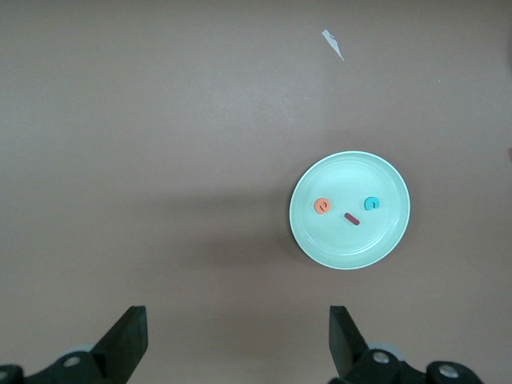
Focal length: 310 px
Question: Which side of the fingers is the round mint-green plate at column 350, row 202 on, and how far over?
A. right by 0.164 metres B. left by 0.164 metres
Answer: A.

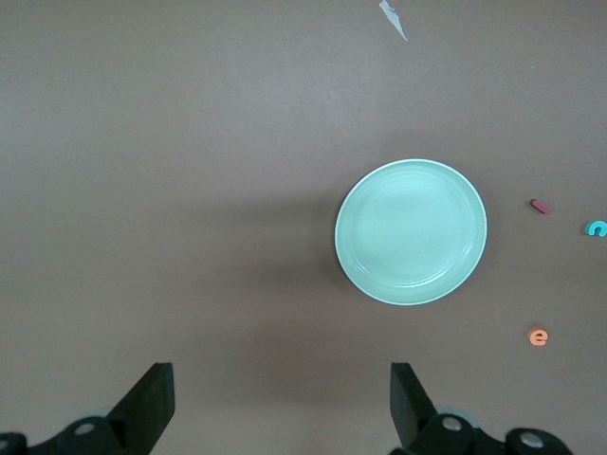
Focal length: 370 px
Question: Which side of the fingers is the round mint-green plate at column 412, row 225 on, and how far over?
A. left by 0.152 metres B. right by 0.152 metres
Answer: B.

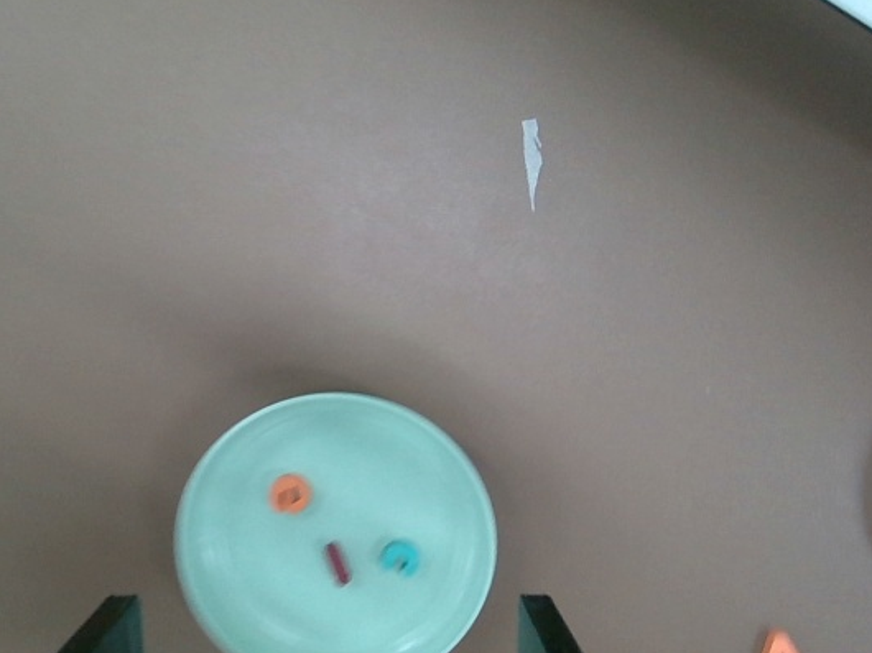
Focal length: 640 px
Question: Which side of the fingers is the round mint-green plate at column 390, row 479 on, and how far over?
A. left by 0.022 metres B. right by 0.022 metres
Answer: B.

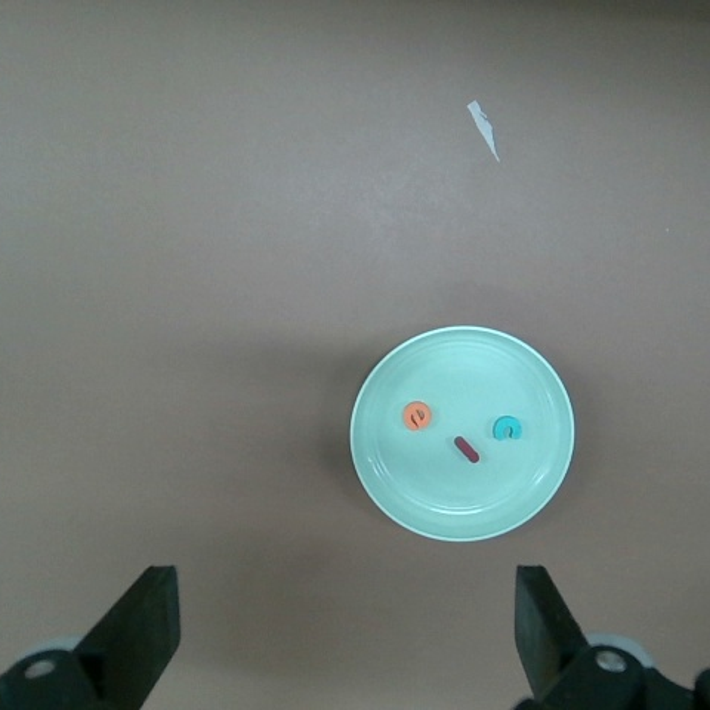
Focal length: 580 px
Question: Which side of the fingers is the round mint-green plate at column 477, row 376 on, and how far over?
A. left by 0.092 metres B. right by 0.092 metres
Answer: B.

